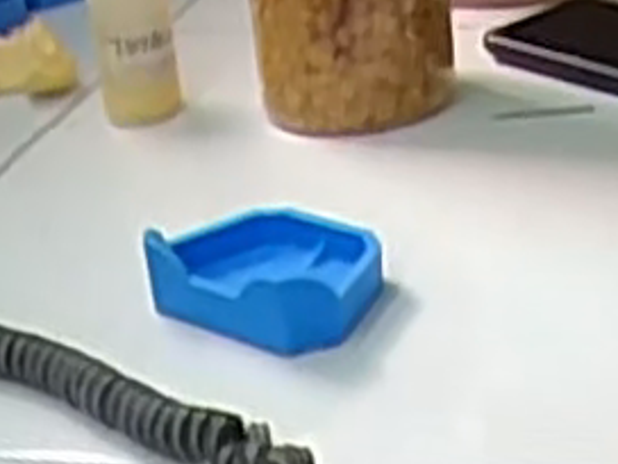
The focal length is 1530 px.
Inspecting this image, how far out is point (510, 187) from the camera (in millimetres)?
593

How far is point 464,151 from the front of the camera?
2.070 feet

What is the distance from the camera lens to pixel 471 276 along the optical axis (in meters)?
0.53

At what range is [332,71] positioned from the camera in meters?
0.65

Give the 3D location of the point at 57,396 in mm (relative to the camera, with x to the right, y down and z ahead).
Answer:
(-78, 51, 480)

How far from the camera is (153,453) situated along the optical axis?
0.44 metres

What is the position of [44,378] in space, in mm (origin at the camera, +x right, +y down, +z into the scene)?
(-84, 46, 487)

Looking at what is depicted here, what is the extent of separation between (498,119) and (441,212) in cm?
10.5

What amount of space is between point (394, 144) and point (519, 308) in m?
0.14

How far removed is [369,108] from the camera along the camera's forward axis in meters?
0.66

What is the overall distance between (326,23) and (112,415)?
9.30 inches

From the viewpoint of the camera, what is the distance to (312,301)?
0.48 m

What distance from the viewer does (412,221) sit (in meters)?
0.56

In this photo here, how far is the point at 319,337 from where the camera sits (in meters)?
0.49

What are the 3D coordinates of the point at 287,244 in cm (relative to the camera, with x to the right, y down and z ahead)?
(-0.8, 0.4, 54.7)

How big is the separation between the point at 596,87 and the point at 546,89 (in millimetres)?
24

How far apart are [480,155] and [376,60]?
6.1cm

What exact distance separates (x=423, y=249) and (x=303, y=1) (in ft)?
0.47
